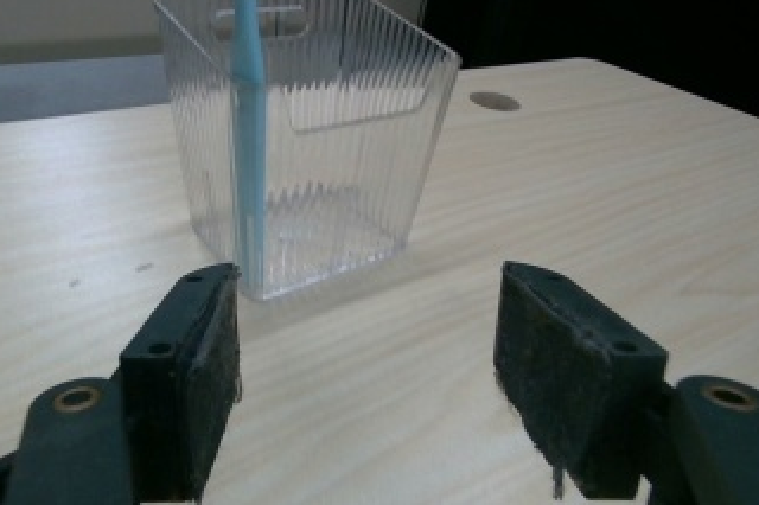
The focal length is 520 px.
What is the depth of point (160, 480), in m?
0.073
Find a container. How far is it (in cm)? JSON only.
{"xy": [359, 72], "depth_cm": 28.1}
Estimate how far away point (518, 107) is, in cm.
48.0
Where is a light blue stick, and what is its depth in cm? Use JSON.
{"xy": [247, 50], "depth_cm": 16.9}
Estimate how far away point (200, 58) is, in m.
0.195
